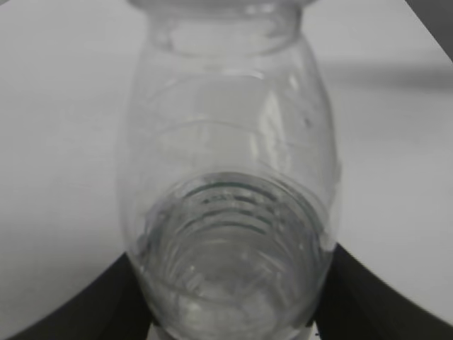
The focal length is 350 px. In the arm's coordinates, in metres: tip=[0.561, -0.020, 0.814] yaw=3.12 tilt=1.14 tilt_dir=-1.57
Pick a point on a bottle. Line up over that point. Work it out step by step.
Bottle: at (228, 168)
Where the gripper would land: (236, 328)
Error right in the image ≈ -0.004 m
Error up in the image ≈ 0.106 m
Image right, in the arm's axes = (cos(yaw), sin(yaw)) = (cos(3.12), sin(3.12)) = (-1.000, 0.022)
Image up, in the arm's axes = (-sin(yaw), cos(yaw)) = (-0.022, -1.000)
Move = error right × image right + error up × image up = -0.004 × (-1.000, 0.022) + 0.106 × (-0.022, -1.000) = (0.002, -0.106) m
Target = tip + move = (0.561, -0.020) + (0.002, -0.106) = (0.563, -0.126) m
Distance to move = √(0.002² + (-0.106)²) = 0.106 m
Already lined up (within 0.02 m)? 0.106 ≥ 0.02, so no
